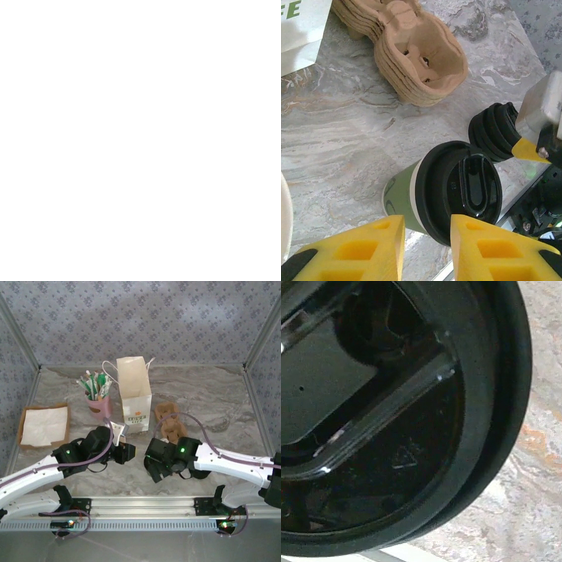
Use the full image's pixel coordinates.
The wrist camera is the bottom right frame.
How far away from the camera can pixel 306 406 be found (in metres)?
0.078

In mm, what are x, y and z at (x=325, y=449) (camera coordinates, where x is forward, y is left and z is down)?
(80, 19, 5)

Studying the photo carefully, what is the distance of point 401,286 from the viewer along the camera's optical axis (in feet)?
0.228

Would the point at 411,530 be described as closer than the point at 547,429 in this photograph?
Yes

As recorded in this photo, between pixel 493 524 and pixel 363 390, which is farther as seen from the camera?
pixel 493 524

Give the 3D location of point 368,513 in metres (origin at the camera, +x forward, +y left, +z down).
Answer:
(0.083, 0.011, 0.019)

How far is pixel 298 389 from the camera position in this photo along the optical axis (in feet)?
0.255

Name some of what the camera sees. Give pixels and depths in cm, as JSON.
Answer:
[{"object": "glossy black lid", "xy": [313, 347], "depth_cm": 7.5}]

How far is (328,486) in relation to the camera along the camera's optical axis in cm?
8.2

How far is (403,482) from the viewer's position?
0.080 meters

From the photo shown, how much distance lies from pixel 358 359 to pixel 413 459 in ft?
0.074

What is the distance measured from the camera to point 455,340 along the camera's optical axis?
70 millimetres

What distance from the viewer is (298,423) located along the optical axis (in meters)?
0.079

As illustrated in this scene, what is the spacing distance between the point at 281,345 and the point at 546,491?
0.173 metres

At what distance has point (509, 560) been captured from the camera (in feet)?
0.732

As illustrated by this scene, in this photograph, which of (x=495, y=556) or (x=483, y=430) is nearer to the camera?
(x=483, y=430)

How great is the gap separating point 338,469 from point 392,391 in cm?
2.0
